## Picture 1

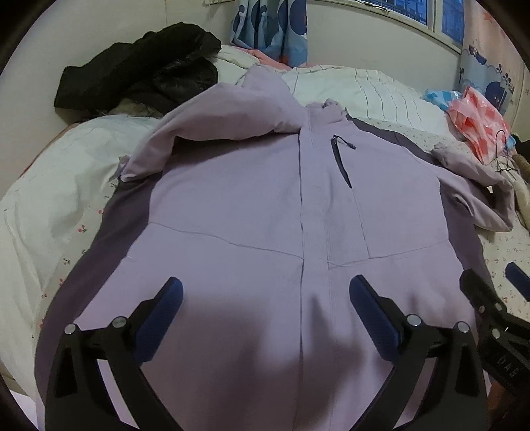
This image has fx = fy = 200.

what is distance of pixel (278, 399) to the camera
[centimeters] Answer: 10.5cm.
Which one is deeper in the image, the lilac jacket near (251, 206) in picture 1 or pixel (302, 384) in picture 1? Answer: The lilac jacket near (251, 206) in picture 1.
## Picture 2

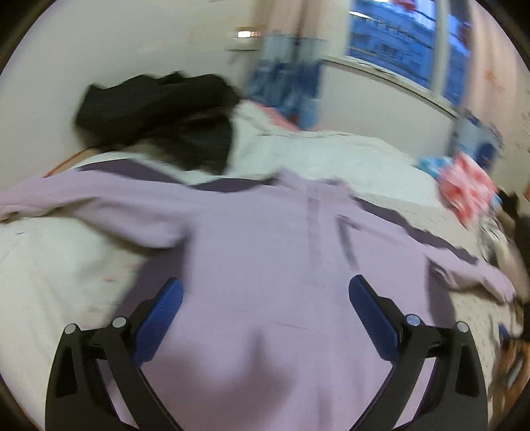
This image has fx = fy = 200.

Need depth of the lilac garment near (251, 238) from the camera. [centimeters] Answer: 35.7cm.
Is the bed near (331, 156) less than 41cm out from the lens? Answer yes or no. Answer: No.
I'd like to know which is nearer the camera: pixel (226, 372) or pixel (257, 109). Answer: Pixel (226, 372).
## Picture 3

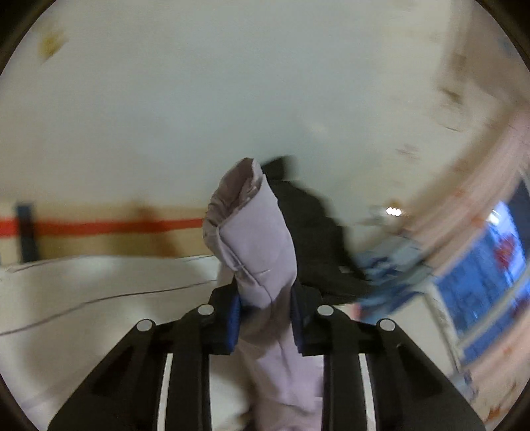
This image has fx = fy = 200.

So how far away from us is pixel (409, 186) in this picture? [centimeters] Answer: 102.6cm.
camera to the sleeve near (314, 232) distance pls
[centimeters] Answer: 47.9cm.
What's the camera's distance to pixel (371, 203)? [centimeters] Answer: 106.9cm.
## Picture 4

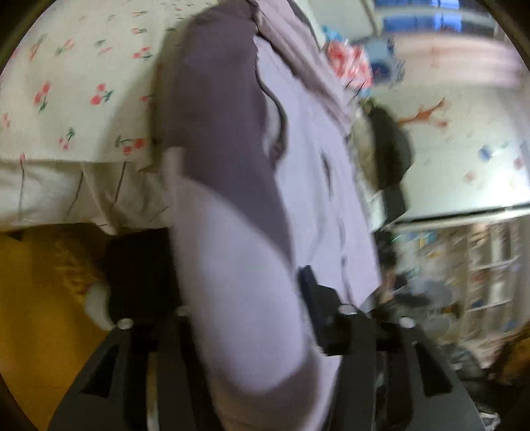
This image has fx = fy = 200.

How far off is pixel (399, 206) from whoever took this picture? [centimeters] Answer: 149.3cm.
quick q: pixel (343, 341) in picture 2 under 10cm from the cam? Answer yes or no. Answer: No.
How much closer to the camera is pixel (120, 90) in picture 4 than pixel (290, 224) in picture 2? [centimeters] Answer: 33.5cm.
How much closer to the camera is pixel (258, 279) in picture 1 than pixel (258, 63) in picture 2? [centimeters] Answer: 58.3cm.
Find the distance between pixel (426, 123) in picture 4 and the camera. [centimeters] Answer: 131.6cm.
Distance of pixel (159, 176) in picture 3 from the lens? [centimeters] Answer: 35.9cm.
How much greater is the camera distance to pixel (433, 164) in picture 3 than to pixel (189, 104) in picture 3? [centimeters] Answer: 66.1cm.
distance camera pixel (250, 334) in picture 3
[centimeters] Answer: 10.4cm.
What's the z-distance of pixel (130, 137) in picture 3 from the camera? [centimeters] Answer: 26.9cm.
